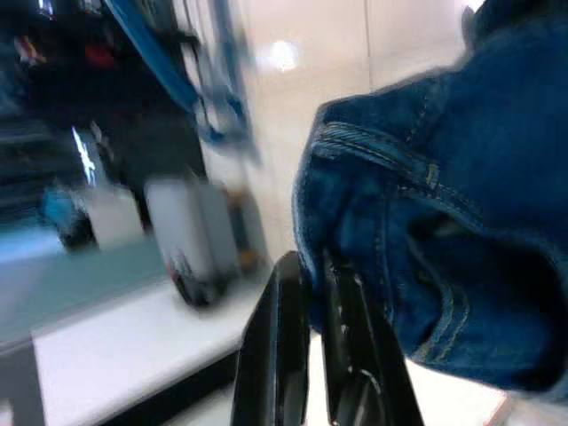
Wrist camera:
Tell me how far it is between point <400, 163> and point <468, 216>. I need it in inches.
1.2 in
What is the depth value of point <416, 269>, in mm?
113 mm
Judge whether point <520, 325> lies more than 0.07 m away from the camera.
Yes
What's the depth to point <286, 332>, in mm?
73 mm
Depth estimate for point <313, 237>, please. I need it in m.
0.107 m
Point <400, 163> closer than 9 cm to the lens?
No
